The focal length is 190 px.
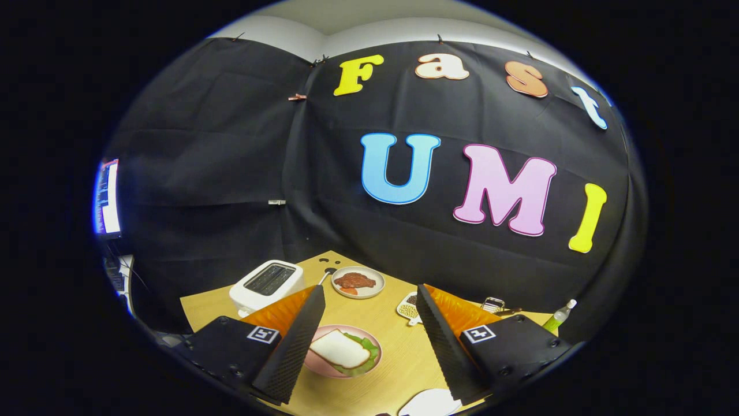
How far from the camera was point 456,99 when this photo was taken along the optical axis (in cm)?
52.6

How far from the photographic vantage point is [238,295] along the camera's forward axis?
0.294 metres

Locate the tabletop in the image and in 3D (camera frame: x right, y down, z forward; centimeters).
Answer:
[375, 323], at (0.0, 36.3, 47.1)

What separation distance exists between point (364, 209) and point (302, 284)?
45.9cm

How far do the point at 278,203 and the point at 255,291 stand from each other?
0.736m

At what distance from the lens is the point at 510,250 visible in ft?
1.736

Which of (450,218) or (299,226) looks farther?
(299,226)

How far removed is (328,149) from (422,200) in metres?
0.540

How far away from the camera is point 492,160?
513 millimetres

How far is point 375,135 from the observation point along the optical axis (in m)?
0.710

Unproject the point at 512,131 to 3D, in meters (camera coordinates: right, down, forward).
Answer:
(0.467, -0.329, 0.455)

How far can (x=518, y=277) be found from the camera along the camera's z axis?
518 millimetres

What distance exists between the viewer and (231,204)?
0.729m

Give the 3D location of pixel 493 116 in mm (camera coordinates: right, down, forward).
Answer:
(412, -397, 476)

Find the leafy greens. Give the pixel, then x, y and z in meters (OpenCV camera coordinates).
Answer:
(373,357), at (-0.005, 0.389, 0.327)

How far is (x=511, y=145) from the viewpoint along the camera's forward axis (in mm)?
470

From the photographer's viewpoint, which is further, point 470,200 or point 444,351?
point 470,200

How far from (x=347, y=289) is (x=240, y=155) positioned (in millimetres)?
855

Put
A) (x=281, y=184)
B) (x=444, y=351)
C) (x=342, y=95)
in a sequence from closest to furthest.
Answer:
(x=444, y=351), (x=342, y=95), (x=281, y=184)
